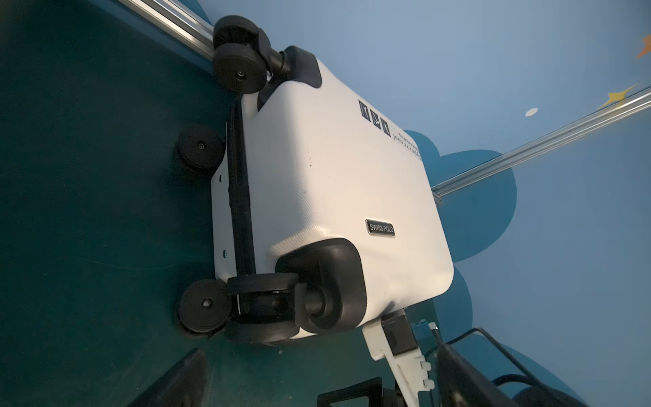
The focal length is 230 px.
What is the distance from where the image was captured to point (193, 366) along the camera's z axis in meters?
0.081

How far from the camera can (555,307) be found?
61.9 cm

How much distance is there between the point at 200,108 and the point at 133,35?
0.123 meters

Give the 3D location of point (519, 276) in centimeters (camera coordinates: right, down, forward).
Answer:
(59.7, 17.1, 68.6)

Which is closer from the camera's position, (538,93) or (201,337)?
(201,337)

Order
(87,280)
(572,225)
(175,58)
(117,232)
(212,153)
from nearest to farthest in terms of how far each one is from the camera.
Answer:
(87,280) < (117,232) < (212,153) < (175,58) < (572,225)

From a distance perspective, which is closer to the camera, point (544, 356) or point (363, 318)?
point (363, 318)

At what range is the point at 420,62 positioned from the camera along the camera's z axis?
463 mm

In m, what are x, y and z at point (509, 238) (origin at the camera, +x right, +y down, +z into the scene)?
(0.598, 0.069, 0.722)

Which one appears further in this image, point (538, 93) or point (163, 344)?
point (538, 93)

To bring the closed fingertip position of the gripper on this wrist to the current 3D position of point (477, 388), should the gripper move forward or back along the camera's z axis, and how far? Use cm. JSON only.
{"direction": "back", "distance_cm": 2.6}

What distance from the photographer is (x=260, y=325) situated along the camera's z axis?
0.169 meters

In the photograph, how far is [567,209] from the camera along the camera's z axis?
2.110 feet

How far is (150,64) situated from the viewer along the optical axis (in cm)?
34.8

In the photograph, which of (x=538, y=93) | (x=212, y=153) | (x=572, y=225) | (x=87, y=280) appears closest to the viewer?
(x=87, y=280)

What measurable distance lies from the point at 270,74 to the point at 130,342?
0.322 metres

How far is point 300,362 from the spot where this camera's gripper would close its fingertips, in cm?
32.8

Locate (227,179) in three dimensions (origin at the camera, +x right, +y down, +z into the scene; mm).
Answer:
(-121, -43, 290)

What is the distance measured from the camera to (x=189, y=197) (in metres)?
0.328

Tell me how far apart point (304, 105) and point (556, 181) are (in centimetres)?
83.7

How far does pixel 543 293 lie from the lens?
0.641 meters

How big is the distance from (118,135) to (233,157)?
15.9 cm

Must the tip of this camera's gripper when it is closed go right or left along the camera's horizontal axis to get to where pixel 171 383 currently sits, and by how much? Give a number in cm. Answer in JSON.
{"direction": "left", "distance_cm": 4.7}

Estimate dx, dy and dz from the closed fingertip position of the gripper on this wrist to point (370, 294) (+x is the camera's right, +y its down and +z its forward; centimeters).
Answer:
(4.6, 1.9, 12.0)

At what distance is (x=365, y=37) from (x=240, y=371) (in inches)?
21.33

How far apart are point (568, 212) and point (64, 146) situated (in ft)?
3.474

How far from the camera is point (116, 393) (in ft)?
0.742
